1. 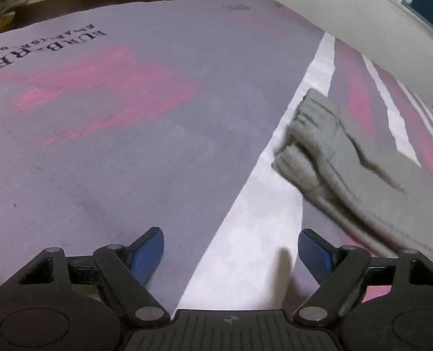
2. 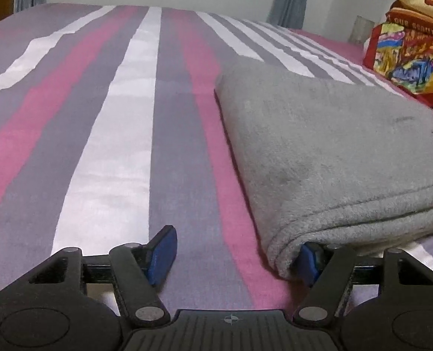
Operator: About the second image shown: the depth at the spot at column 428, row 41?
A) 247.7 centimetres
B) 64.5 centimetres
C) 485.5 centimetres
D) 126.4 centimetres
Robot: B)
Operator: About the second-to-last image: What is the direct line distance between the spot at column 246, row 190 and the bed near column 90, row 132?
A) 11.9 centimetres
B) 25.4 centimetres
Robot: A)
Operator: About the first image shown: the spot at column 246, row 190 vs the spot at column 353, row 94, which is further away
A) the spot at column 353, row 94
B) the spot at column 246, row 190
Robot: A)
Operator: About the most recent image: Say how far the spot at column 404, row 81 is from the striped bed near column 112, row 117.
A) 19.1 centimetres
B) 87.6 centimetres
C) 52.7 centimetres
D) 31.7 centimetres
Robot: B)
